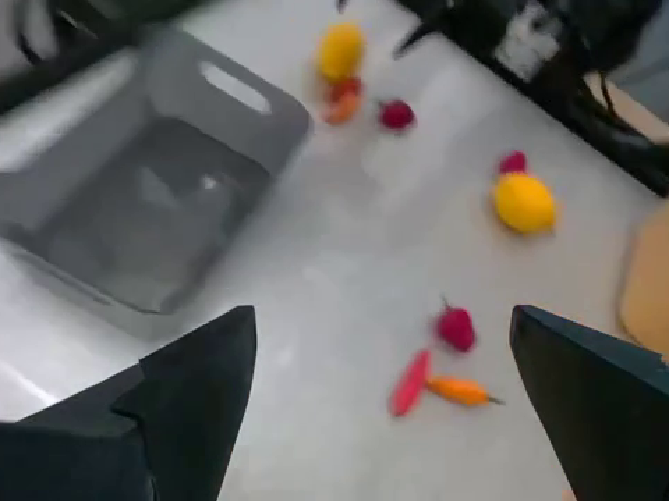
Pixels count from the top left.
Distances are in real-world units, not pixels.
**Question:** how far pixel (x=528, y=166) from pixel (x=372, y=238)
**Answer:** about 24.8 centimeters

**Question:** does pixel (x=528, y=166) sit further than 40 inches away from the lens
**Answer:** no

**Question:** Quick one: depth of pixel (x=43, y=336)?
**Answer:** about 28.9 centimeters

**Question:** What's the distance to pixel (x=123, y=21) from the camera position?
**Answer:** about 41.0 centimeters

